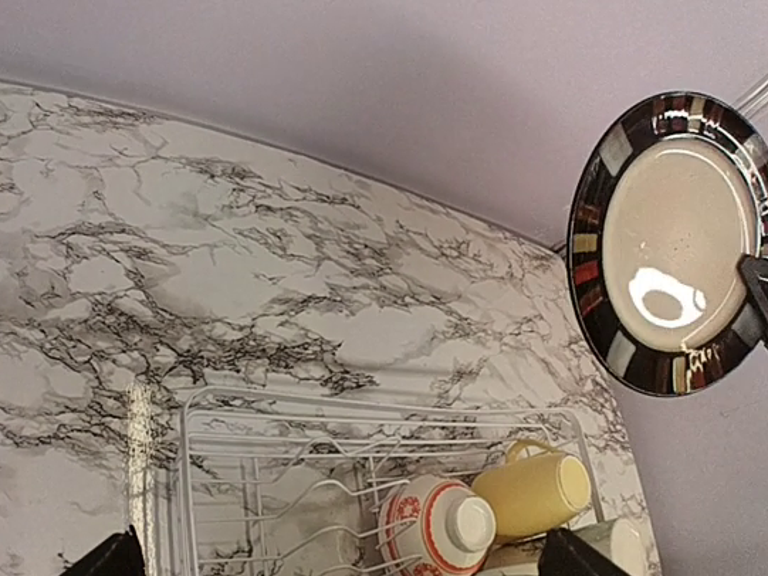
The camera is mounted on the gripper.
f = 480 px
Prompt: To reach the round black-rimmed disc starting at the yellow cup, which would be the wrong way to move in the image, left or right?
[A] right
[B] left
Response: B

Prompt: When painting this scene from back to front, would the yellow cup be painted after the round black-rimmed disc?
[A] no
[B] yes
Response: A

Prompt: If the arm is centered on the round black-rimmed disc and needs to be centered on the yellow cup, does it move left or right in the camera view?
[A] right
[B] left
Response: B

Prompt: If both were the same real size, which would look smaller in the photo: the round black-rimmed disc or the yellow cup?
[A] the round black-rimmed disc
[B] the yellow cup
Response: B

